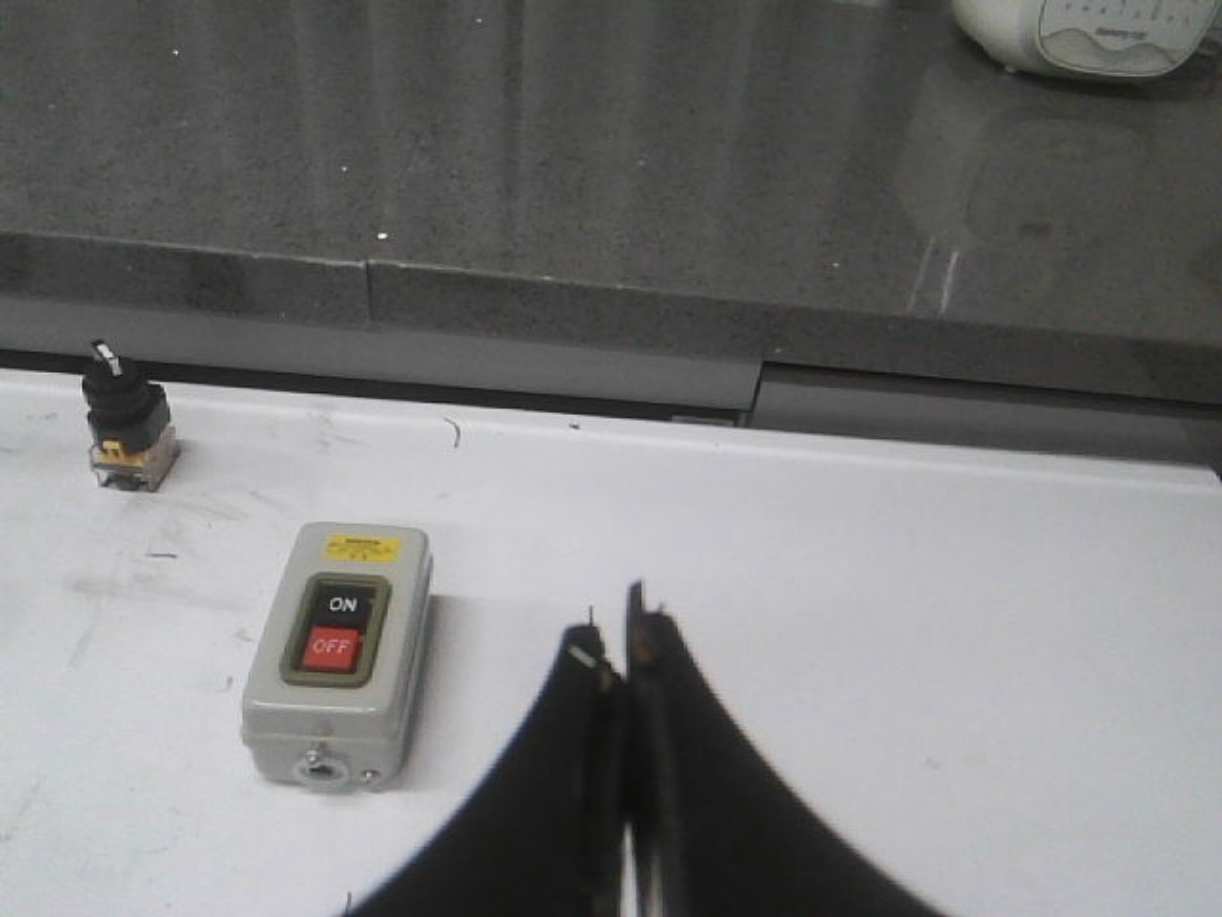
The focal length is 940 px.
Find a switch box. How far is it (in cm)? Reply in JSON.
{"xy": [329, 692], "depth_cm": 34.4}
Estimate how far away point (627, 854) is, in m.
0.107
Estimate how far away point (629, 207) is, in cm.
57.5
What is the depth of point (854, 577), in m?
0.485
